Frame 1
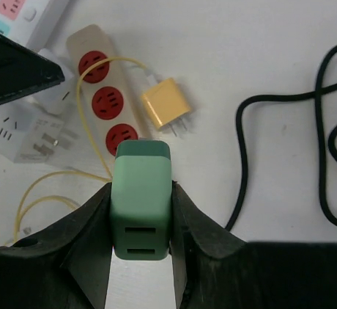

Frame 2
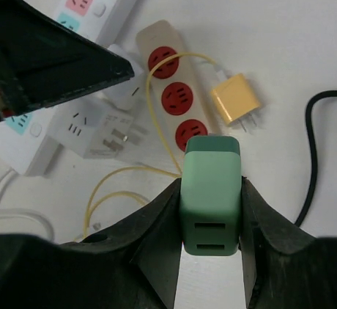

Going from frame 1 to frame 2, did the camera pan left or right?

left

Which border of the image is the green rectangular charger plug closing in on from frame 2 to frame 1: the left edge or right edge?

left edge

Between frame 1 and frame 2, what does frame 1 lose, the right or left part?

left

